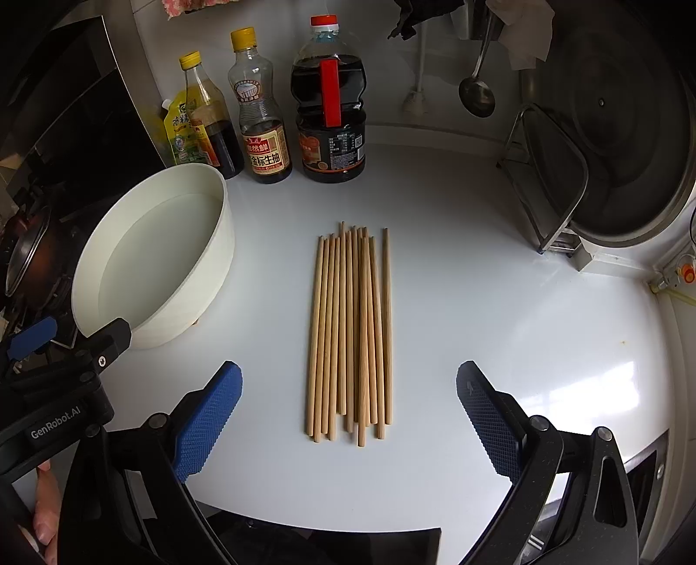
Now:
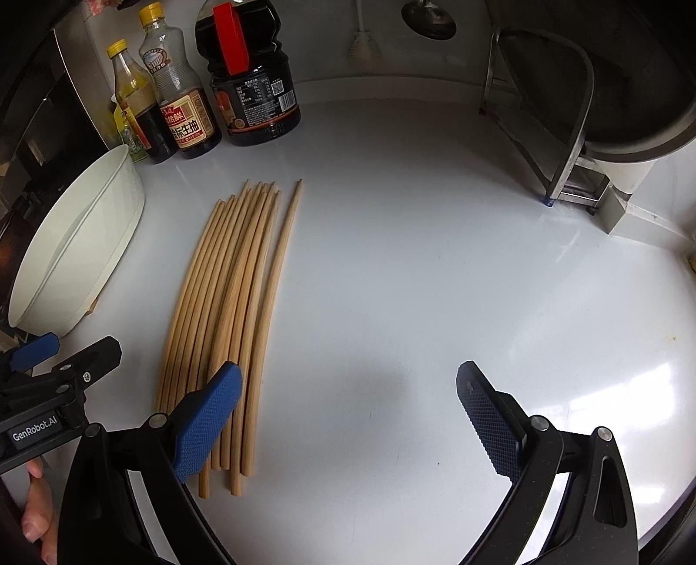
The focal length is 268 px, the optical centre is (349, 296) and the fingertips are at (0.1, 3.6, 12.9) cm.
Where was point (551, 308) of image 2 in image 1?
[535, 322]
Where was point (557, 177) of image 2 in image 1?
[549, 238]
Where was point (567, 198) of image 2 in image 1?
[554, 249]
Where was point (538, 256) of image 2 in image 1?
[530, 288]
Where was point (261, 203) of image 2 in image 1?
[362, 246]
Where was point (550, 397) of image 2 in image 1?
[533, 389]
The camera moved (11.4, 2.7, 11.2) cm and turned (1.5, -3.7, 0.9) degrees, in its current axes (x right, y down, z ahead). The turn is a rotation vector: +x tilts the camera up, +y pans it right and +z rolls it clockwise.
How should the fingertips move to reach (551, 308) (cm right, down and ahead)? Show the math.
Same point in image 1: (535, 322)
Lens distortion: too large to triangulate
Estimated depth: about 15.3 cm
Right of the camera: about 14.6 cm
Down from the camera: about 0.9 cm
Offset = (right, down, depth) - fingertips = (14.6, 0.9, 15.3) - (0.1, 3.6, 12.9) = (14.5, -2.7, 2.4) cm
If I closed now, would that point be between the fingertips? no
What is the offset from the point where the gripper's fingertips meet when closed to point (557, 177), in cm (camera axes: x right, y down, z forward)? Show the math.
Same point in image 1: (549, 238)
Lens distortion: too large to triangulate
Estimated depth: about 16.9 cm
Right of the camera: about 18.9 cm
Down from the camera: about -10.7 cm
Offset = (right, down, depth) - fingertips = (18.9, -10.7, 16.9) - (0.1, 3.6, 12.9) = (18.8, -14.3, 4.0) cm
If I closed now, would that point be between the fingertips? no
